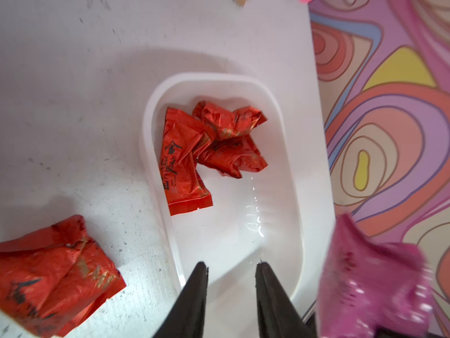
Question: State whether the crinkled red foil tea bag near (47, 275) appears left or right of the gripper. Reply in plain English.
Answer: Relative to the gripper, the crinkled red foil tea bag near (47, 275) is on the left.

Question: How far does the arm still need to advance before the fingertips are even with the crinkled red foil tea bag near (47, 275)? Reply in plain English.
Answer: The axial distance from the jaws to the crinkled red foil tea bag near (47, 275) is 1.4 cm.

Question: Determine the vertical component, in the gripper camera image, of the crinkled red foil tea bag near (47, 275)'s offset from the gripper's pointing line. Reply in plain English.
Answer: Looking through the wrist camera, the vertical separation between the gripper's forward line and the crinkled red foil tea bag near (47, 275) is 2.1 cm down.

